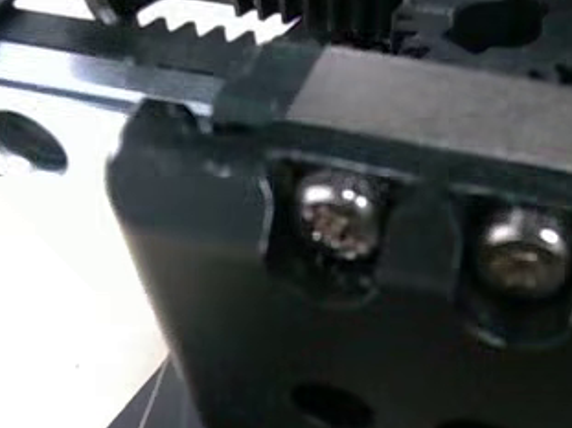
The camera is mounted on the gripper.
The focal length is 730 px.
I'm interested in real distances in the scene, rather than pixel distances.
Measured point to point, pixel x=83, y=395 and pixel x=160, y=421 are 41 mm apart.
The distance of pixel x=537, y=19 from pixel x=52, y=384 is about 83 mm.
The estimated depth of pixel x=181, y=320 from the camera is 49 mm.
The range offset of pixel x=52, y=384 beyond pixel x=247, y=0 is 38 mm.
